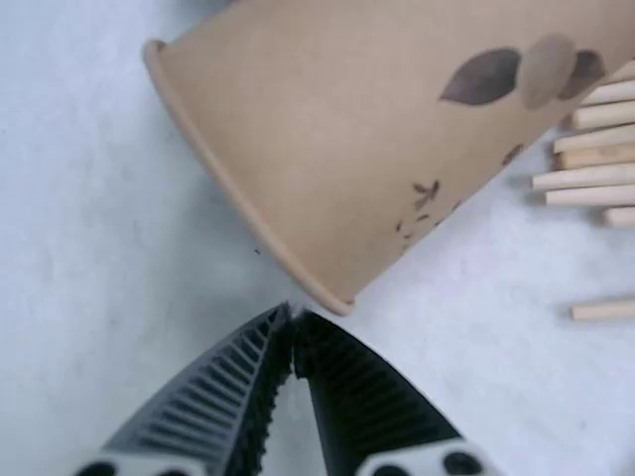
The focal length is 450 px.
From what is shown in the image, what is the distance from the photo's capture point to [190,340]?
14.0 centimetres

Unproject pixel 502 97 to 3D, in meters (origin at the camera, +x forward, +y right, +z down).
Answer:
(0.080, 0.035, -0.024)

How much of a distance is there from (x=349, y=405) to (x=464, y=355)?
4.3 cm

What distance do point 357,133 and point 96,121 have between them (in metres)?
0.109

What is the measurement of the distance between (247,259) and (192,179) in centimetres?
3.1

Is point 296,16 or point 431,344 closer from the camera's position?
point 296,16

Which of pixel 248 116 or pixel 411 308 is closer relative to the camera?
pixel 248 116

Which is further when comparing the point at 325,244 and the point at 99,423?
the point at 99,423

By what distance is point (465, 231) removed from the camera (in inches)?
4.79

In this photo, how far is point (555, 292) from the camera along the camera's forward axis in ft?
0.381

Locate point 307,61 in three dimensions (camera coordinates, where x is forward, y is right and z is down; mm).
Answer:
(76, 0, -29)

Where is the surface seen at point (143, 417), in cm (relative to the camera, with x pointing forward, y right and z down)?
(8.9, -3.2, 3.6)

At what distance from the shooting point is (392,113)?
0.251ft

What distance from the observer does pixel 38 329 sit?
6.03 inches

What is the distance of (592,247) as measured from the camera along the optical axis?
11.4cm

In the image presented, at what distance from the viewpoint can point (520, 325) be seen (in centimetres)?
11.8

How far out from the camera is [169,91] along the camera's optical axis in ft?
0.256

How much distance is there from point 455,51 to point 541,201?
0.059 metres

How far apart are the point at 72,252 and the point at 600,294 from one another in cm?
15.6

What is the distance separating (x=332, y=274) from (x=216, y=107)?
0.122 feet

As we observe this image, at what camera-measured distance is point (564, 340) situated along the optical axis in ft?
0.378
